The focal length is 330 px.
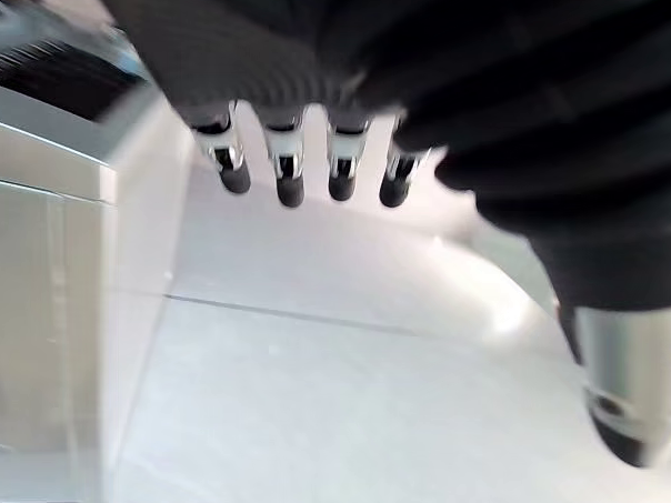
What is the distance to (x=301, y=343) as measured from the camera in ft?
3.10

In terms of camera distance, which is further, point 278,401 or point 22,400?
point 278,401

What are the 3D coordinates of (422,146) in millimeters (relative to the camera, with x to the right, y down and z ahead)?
(16, -19, 61)

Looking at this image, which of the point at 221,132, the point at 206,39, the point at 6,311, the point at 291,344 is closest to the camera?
the point at 206,39

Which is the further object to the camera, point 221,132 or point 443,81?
point 221,132

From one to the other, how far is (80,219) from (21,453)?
0.875 feet

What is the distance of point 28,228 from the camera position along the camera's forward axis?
19.9 cm

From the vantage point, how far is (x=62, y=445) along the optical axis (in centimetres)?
31.2

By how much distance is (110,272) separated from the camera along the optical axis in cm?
22.6

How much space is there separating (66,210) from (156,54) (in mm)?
135

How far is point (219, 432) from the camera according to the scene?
65.5 centimetres

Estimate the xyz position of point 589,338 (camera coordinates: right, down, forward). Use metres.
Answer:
(0.055, 0.019, 0.071)

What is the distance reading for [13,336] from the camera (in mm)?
238

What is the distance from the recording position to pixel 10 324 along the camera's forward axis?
0.23 meters

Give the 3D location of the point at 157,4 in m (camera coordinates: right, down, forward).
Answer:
(-0.047, -0.066, 0.093)

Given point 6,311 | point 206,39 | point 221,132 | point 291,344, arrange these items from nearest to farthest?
point 206,39, point 221,132, point 6,311, point 291,344

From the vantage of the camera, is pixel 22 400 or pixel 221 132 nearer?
pixel 221 132

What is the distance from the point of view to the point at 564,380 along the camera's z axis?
4.096 ft

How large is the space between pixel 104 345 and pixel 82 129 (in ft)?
0.52

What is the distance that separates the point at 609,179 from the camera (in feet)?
0.15

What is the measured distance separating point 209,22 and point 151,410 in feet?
2.33

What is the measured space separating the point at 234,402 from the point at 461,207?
1.47 m
